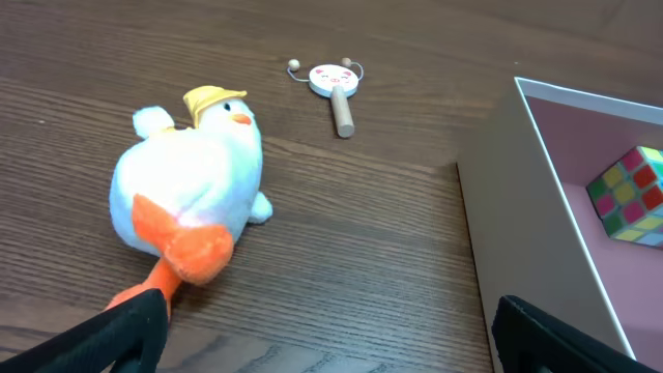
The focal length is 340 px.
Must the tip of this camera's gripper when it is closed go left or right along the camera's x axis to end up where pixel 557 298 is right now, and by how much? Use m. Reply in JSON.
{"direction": "right", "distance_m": 0.109}

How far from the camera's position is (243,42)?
36.9 cm

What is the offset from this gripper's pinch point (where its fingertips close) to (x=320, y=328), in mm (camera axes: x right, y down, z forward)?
(-7, 51, 106)

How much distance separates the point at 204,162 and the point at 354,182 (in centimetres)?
13.3

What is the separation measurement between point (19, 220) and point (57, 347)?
8.28 inches

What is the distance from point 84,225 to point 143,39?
0.221 m

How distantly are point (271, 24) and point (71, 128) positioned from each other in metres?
0.244

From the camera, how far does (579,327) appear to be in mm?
147

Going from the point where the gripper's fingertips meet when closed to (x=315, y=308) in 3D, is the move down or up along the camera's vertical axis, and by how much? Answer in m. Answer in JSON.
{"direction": "down", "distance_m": 0.041}

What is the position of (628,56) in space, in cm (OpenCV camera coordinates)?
(45.8, -20.4, 51.8)

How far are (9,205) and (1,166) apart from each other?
3.7cm

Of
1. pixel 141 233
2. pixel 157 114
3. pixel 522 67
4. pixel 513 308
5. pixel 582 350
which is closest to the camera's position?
pixel 582 350

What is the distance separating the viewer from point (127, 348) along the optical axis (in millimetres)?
77

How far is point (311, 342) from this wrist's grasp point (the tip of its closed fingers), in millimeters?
116

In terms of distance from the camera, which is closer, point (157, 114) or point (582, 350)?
point (582, 350)

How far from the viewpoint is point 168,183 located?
0.163 meters

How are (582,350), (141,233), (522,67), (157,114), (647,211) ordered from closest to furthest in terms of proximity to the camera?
(582,350) < (141,233) < (157,114) < (647,211) < (522,67)

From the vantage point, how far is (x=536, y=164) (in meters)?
0.195

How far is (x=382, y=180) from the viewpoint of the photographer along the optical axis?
0.281 meters

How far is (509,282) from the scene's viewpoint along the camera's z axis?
0.201 meters

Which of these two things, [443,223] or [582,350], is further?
[443,223]

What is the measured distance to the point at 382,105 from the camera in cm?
34.2

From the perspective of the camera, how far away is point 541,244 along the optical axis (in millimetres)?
179

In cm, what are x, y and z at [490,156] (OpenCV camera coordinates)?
(11.7, -2.3, 25.0)

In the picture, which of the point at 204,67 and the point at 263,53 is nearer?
the point at 204,67

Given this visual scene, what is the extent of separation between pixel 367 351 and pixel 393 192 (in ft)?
0.409

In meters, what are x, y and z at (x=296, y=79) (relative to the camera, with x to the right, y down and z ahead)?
(-0.038, -0.111, 0.345)
